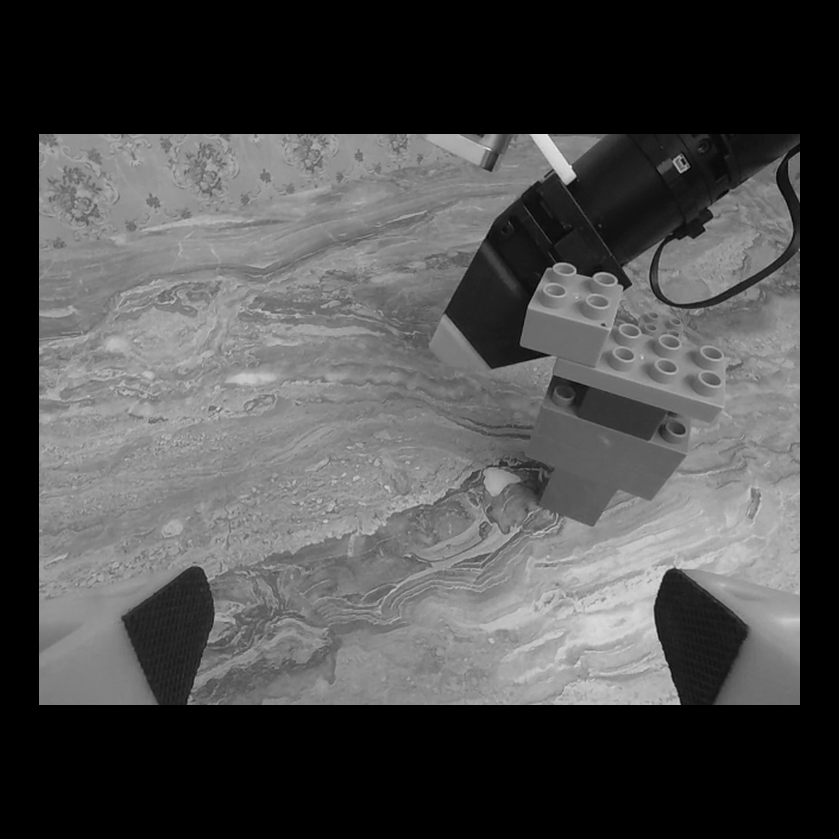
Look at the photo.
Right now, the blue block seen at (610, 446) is 13.7 cm from the gripper tips.
